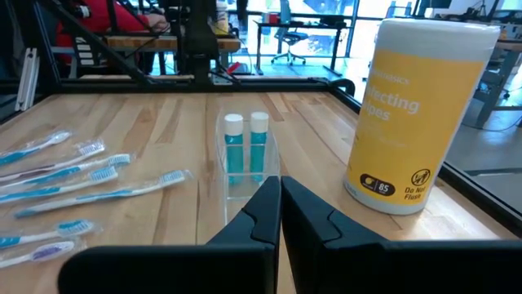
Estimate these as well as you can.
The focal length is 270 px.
Aiming the end effector at the toothbrush near <75, 228> requires, in the camera image, a move down.
Along the gripper's pointing direction, the small blue bottle near <232, 118> lies ahead of the fingertips by twenty-one centimetres.
Straight-line range from the fingertips to the white cap near <259, 117>: twenty-two centimetres.
With the gripper as reference, the toothbrush near <75, 228> sits to the left.
The gripper's remaining advance to be level with the toothbrush near <75, 228> is twelve centimetres.
To bring the tool in line with the small blue bottle near <232, 118>, nudge it left.
